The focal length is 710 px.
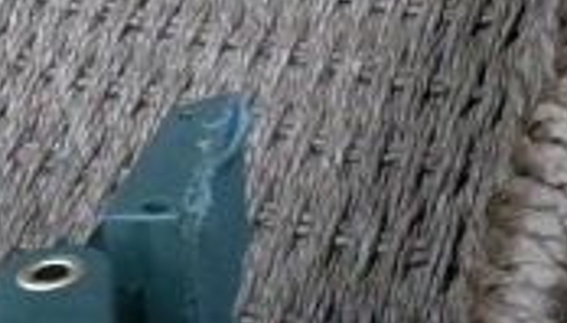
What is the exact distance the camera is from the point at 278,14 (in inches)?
9.11

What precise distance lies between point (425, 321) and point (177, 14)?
0.129 m

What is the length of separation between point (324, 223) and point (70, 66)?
101 mm

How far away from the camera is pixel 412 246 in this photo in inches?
7.50

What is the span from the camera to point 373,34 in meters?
0.222

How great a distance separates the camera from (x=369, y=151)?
0.673 ft

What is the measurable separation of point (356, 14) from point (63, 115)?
9.8 cm

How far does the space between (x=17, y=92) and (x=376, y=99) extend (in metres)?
0.116

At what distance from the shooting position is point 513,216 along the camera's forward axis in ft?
0.292

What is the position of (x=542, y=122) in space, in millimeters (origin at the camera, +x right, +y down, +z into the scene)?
(34, -5, 91)

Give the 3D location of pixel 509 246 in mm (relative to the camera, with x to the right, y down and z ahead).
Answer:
(29, 11, 88)

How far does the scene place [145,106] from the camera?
0.226 m

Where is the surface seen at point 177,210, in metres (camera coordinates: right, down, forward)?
(-0.012, 0.006, 0.081)

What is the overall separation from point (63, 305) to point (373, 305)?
126mm

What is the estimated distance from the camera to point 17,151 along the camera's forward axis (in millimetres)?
227

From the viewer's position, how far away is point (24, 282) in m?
0.075

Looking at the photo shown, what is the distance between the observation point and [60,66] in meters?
0.238
